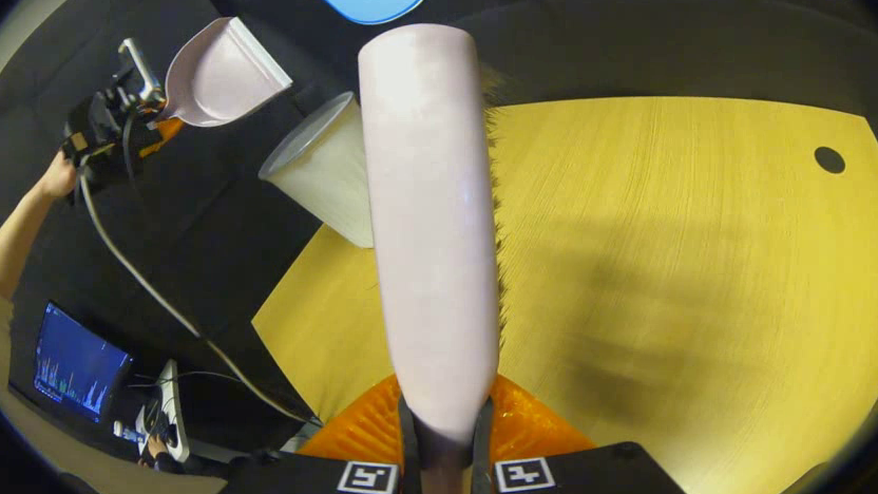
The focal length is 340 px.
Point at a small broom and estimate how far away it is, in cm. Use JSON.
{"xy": [431, 223], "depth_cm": 9.1}
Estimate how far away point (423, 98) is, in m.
0.087
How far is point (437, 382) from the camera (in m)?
0.096
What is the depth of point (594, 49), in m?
0.450
